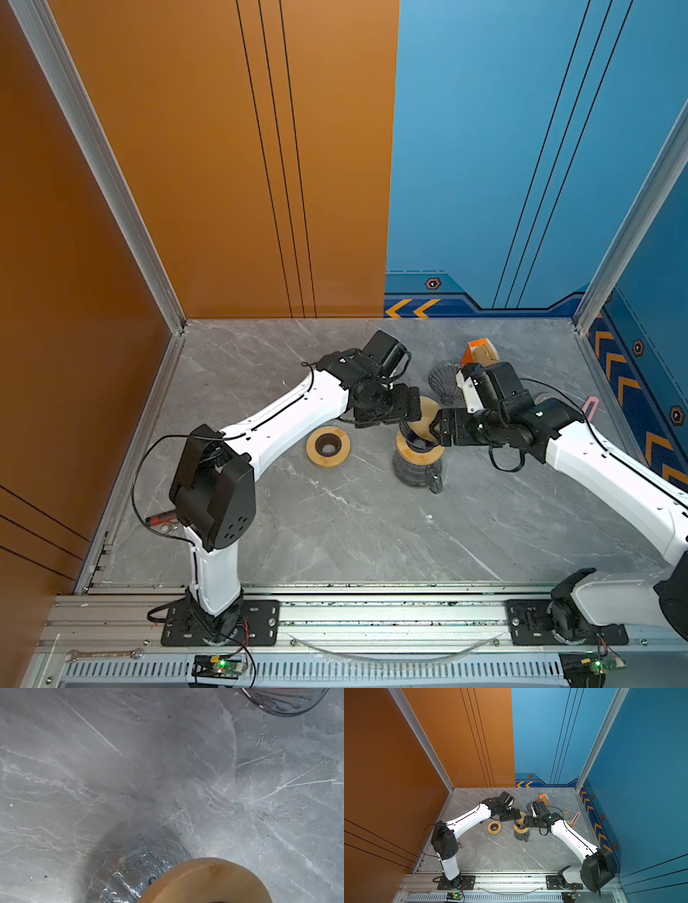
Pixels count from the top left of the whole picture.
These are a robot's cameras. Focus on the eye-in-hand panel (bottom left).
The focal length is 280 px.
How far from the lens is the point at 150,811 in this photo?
241 millimetres

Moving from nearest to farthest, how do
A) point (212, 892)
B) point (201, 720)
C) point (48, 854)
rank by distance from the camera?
point (212, 892) < point (48, 854) < point (201, 720)

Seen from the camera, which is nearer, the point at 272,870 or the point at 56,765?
the point at 56,765

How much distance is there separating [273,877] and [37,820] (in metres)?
0.25

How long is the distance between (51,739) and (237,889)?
160mm

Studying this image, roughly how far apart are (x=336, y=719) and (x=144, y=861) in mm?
281

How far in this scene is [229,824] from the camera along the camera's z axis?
0.926 ft

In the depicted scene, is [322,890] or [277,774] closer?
[277,774]

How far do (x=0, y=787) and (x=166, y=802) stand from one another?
0.13 metres

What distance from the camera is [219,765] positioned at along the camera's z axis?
272mm

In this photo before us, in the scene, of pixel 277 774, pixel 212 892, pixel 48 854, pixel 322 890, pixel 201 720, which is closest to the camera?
pixel 212 892

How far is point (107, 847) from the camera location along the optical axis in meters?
0.23

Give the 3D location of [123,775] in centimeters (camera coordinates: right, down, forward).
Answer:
(-4.1, -1.4, 22.9)

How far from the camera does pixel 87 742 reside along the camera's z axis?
0.706 ft

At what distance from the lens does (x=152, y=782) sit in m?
0.24

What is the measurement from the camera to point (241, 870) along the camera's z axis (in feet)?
0.50

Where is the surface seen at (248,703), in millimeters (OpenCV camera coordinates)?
(73, -82, 285)

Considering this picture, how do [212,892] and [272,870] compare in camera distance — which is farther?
[272,870]

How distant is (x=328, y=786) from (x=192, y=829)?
0.20 m

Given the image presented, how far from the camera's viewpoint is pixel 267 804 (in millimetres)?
305

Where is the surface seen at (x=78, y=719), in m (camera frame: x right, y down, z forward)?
(-0.071, -0.052, 0.211)

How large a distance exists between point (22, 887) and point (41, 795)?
0.07 meters

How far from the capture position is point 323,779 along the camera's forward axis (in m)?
0.34
